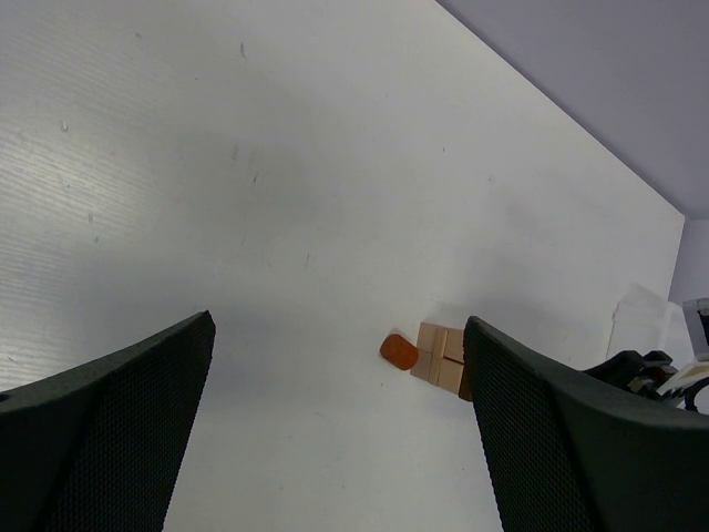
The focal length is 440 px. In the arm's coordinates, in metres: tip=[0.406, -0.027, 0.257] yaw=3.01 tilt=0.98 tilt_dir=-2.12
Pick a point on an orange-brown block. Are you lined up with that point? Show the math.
Orange-brown block: at (397, 349)
Going straight down, the gripper lands at: (192, 282)
Gap right in the picture ≈ 0.198 m
Gap up in the picture ≈ -0.072 m
Picture right, in the arm's axes = (cos(yaw), sin(yaw)) = (cos(3.01), sin(3.01)) = (-0.991, 0.131)
Picture up, in the arm's axes = (-sin(yaw), cos(yaw)) = (-0.131, -0.991)
Move = gap right × picture right + gap up × picture up = 0.198 × (-0.991, 0.131) + (-0.072) × (-0.131, -0.991) = (-0.187, 0.097) m
Goal = tip + move = (0.406, -0.027) + (-0.187, 0.097) = (0.219, 0.070) m
Distance to move = √((-0.187)² + 0.097²) = 0.211 m
Lined up (within 0.02 m)? 0.211 ≥ 0.02, so no
